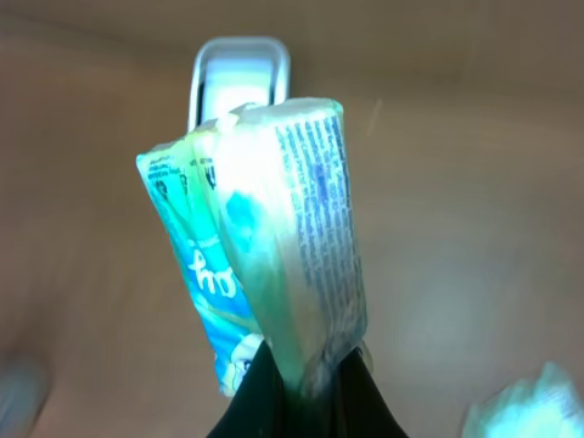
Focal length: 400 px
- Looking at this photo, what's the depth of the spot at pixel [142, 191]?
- 435 mm
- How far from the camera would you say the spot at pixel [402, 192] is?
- 373 mm
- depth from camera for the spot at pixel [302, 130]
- 73 mm
